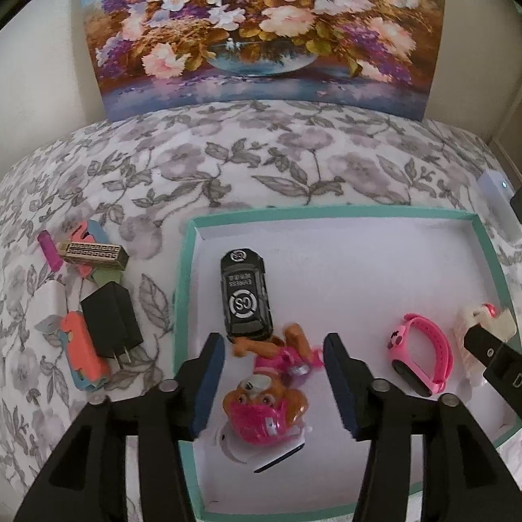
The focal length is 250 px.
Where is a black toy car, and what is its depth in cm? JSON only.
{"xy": [247, 314], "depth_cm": 15.7}
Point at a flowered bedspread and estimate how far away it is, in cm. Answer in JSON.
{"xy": [140, 174], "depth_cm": 26.1}
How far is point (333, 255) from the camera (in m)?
0.204
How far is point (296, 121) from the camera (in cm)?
29.7
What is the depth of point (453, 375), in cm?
15.7
